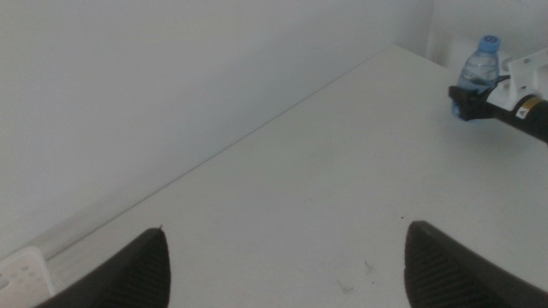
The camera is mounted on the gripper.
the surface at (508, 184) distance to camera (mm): 628
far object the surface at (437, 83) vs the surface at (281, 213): surface at (437, 83)
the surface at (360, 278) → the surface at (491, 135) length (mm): 367
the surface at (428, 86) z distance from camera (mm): 820
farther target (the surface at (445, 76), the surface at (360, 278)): surface at (445, 76)
